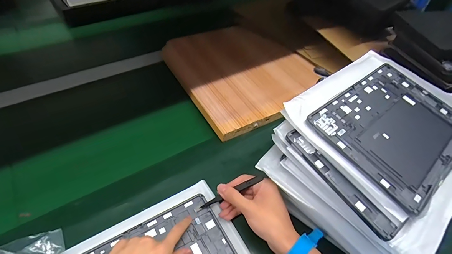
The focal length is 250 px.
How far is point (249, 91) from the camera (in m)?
0.640
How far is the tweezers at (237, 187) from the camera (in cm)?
40.2
